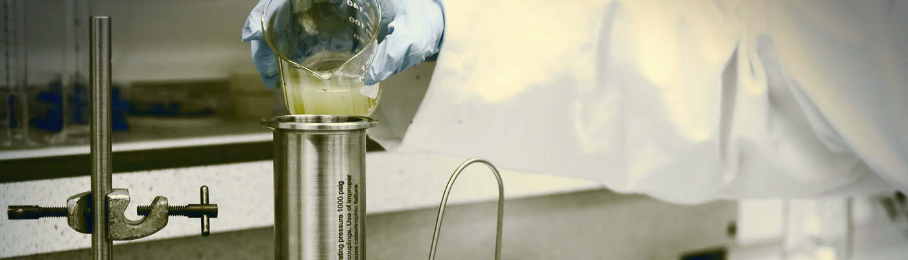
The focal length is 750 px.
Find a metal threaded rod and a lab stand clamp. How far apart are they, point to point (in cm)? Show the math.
Metal threaded rod: at (183, 210), depth ≈ 49.4 cm
Lab stand clamp: at (117, 214), depth ≈ 46.9 cm
Offset across the image ≈ 3.3 cm
Depth offset = 49.4 - 46.9 = 2.5 cm
Straight-line distance = √(offset across the image² + depth offset²) = √(3.3² + 2.5²) = 4.1 cm
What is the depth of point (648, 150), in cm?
69.8
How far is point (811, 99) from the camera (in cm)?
67.6
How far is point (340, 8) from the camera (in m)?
0.592
